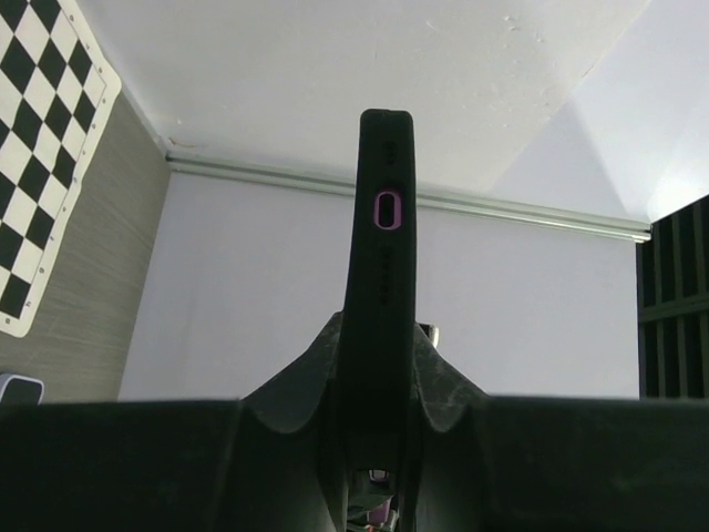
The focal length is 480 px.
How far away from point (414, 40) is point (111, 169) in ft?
1.40

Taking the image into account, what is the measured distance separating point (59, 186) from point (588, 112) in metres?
0.65

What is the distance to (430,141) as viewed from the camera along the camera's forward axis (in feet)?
2.42

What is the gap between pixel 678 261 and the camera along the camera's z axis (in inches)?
92.36

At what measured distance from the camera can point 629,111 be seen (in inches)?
23.73

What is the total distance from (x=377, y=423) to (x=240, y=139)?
78.3cm

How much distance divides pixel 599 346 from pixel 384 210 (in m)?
0.94

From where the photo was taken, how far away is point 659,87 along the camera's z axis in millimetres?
550

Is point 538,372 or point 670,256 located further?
point 670,256

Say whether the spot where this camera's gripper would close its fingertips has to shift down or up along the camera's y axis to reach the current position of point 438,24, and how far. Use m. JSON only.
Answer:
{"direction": "up", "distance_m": 0.277}

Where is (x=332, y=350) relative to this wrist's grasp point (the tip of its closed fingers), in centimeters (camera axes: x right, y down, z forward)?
(-1.0, 0.0, -4.1)

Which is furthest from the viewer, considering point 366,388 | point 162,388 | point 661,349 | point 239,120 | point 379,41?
point 661,349

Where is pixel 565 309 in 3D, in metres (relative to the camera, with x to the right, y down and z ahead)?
(0.412, 0.085, 0.907)

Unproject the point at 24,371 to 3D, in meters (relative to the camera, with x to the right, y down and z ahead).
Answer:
(-0.349, 0.112, 0.523)

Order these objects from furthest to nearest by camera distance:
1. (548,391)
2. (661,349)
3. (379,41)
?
(661,349) → (548,391) → (379,41)

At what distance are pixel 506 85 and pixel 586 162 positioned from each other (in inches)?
9.52

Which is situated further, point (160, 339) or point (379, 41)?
point (160, 339)

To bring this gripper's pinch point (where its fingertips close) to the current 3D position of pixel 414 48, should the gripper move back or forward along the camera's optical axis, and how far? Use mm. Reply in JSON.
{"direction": "forward", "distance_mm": 397}

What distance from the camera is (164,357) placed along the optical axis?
82.1 centimetres

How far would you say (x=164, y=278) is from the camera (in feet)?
2.79

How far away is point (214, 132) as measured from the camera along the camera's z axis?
2.604 ft

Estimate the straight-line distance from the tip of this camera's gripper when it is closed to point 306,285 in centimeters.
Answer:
73.1

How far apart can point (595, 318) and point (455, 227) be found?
1.074ft

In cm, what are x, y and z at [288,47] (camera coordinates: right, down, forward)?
(-7.7, -25.9, 57.1)

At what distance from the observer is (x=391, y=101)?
64.9 centimetres

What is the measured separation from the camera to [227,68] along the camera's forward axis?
24.52 inches

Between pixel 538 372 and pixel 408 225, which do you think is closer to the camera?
pixel 408 225
